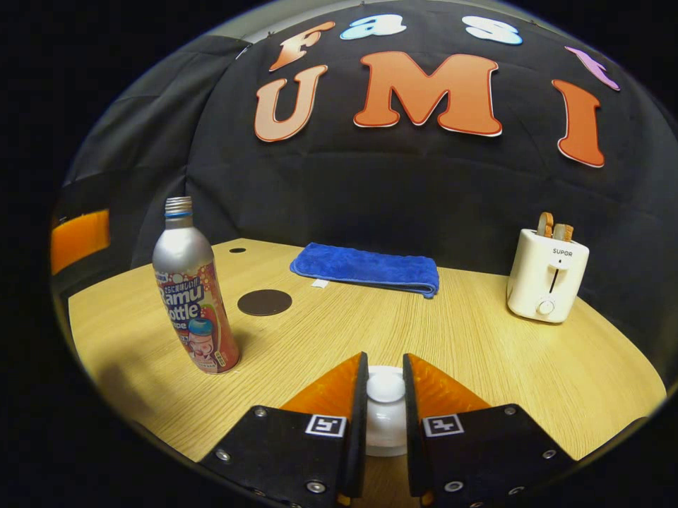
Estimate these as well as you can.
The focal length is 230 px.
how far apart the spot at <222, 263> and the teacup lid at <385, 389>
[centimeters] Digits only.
58.5
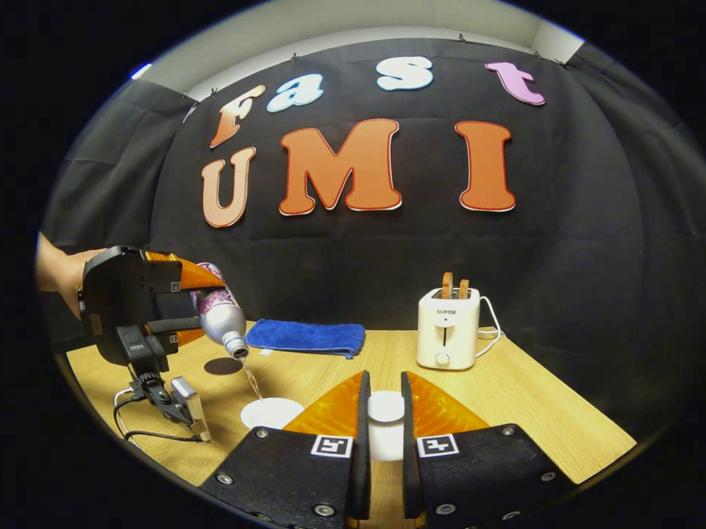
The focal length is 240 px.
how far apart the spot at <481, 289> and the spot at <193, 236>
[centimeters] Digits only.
106.1
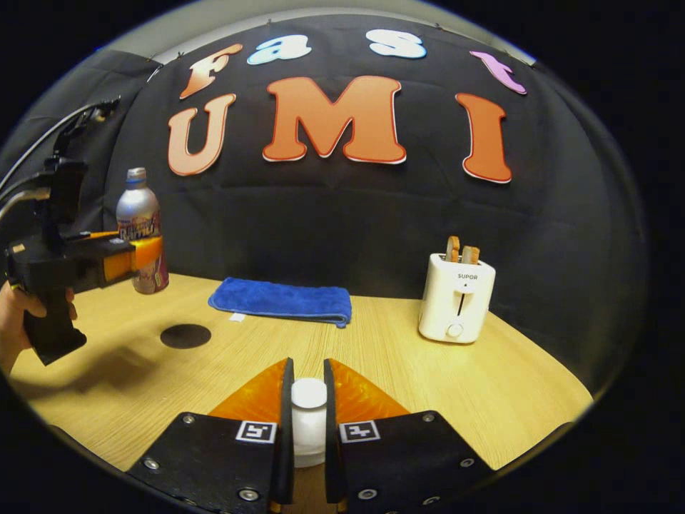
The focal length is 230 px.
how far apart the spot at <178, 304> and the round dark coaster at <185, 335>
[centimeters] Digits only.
17.0
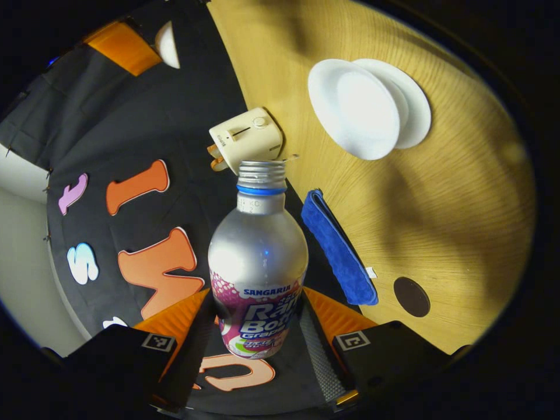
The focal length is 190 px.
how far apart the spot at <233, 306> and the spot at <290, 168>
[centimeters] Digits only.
46.8
